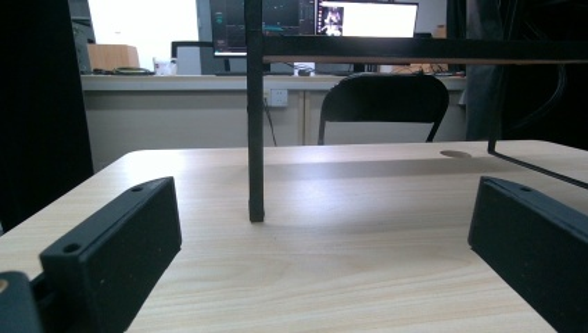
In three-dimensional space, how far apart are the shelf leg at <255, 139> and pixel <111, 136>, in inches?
60.0 in.
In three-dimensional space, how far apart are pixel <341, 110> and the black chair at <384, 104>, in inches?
5.3 in.
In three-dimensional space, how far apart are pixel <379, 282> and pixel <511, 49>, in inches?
9.8 in.
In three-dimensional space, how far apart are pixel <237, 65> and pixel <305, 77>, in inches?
35.6 in.
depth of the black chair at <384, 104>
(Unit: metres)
0.910 m.
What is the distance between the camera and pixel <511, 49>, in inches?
10.5 in.
